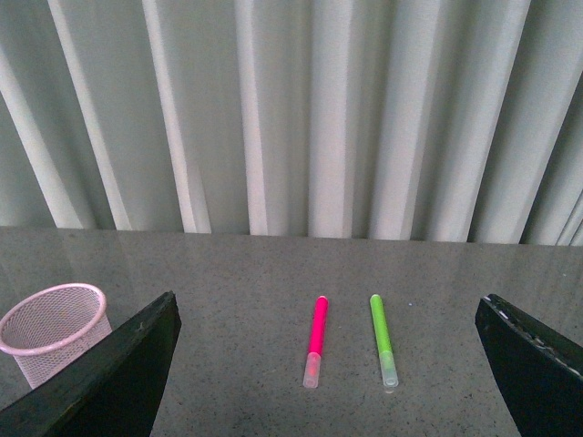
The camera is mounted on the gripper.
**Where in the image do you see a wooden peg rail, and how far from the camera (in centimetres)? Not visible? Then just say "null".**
null

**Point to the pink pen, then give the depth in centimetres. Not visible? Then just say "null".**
(x=315, y=334), 43.2 cm

